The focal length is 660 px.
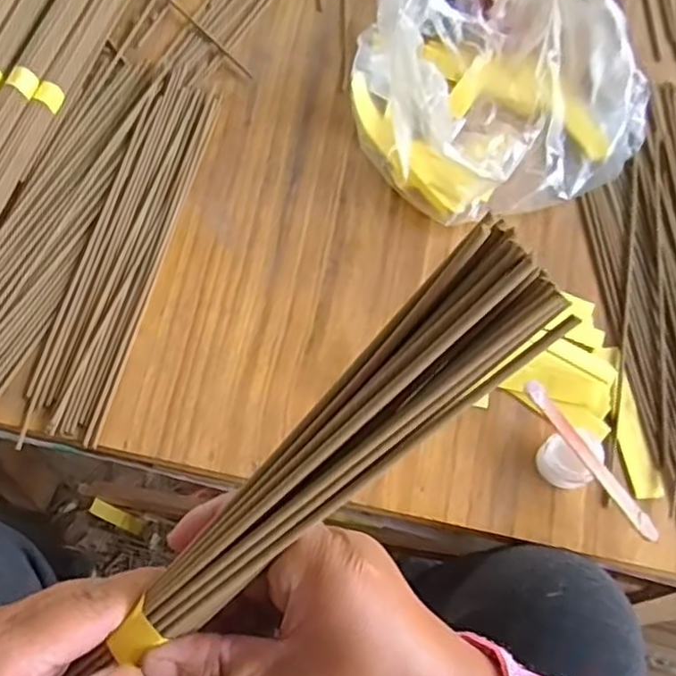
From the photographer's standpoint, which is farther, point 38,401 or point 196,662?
point 38,401

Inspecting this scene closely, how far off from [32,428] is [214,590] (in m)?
0.289

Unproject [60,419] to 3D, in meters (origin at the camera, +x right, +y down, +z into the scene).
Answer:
(-0.191, 0.056, 0.434)

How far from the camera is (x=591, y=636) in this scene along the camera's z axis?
1.232 ft

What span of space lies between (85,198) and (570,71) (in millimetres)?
393

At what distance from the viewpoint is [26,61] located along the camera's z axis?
55.5 cm

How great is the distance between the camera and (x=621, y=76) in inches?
22.65

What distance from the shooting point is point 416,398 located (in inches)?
7.25

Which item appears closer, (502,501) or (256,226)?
(502,501)

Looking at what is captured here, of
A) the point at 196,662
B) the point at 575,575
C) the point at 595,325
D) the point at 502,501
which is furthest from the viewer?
the point at 595,325

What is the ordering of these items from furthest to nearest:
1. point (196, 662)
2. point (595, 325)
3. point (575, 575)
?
point (595, 325), point (575, 575), point (196, 662)

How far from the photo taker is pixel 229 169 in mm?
562

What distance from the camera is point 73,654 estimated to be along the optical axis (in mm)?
194

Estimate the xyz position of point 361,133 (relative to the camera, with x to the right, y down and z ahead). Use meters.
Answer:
(0.015, -0.161, 0.585)

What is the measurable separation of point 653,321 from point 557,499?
158 millimetres

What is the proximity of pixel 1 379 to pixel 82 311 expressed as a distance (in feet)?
0.251

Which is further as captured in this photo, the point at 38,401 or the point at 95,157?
the point at 95,157

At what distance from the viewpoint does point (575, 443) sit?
17.45 inches

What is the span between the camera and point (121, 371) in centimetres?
45.9

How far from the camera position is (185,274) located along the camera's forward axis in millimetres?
508

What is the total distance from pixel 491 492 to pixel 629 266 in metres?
0.215

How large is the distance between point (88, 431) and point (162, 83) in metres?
0.314

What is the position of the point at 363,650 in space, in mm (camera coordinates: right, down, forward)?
(8, 95, 192)
